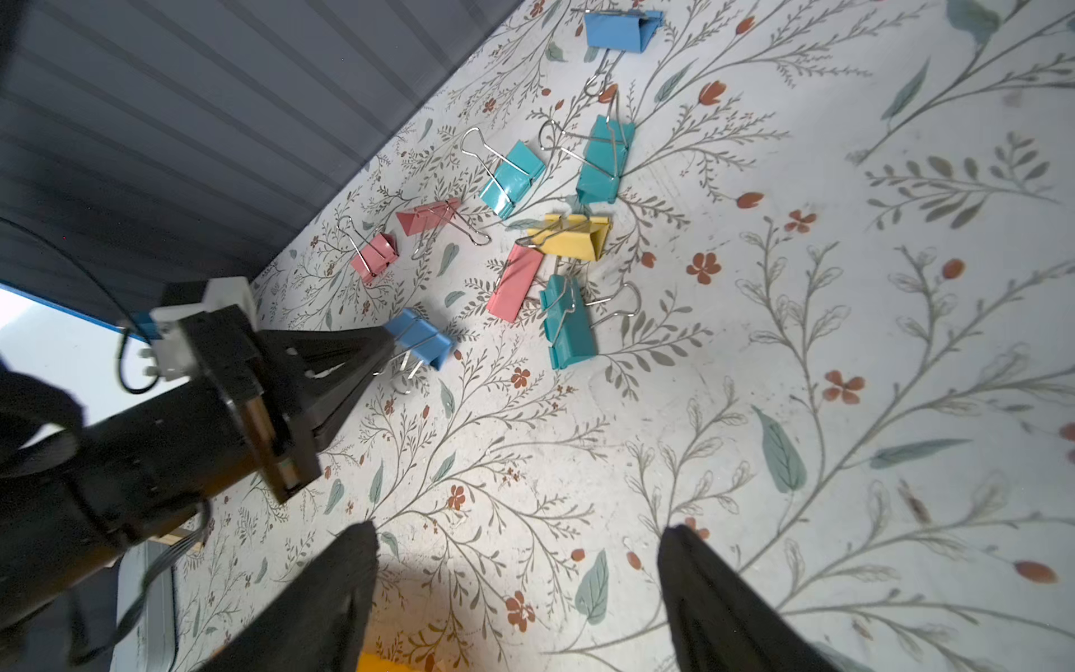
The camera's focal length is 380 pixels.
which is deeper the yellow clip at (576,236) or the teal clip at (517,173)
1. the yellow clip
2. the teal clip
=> 2
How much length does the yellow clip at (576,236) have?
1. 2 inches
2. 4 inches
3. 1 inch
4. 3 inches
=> 1
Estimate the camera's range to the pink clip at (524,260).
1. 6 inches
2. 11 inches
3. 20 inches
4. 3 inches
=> 2
